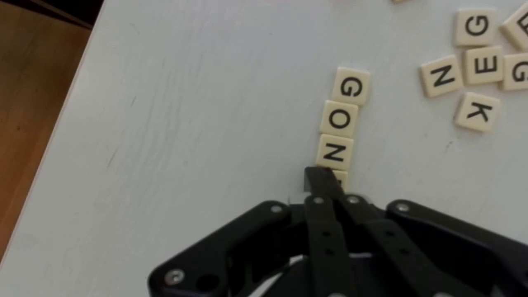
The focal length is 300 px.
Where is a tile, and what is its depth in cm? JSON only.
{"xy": [479, 107], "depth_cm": 16.6}
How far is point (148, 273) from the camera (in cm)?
18.9
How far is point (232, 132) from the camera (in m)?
0.176
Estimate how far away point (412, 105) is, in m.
0.170
